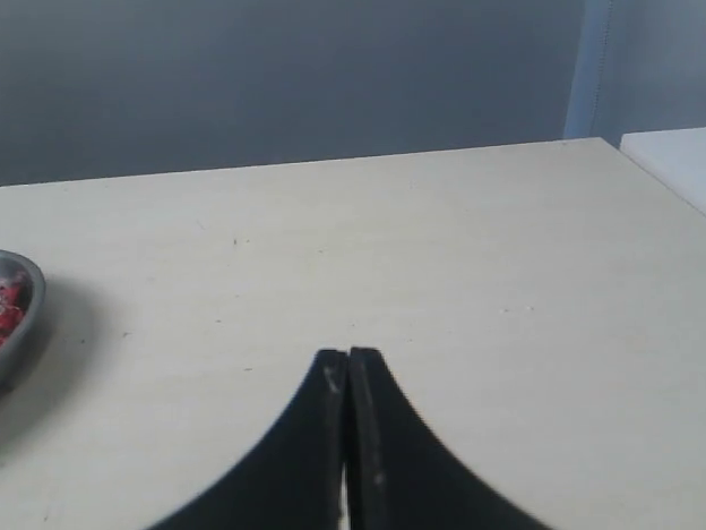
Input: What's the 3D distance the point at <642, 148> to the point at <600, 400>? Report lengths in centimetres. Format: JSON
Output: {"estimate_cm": 38.8}
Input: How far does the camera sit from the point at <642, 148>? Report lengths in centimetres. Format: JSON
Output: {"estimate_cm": 62.6}
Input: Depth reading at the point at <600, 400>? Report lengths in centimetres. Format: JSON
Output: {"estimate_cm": 35.1}
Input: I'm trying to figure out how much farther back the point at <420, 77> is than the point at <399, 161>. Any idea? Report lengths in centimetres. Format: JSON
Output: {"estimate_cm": 15.1}
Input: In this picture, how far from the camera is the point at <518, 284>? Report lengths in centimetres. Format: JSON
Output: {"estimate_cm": 44.8}
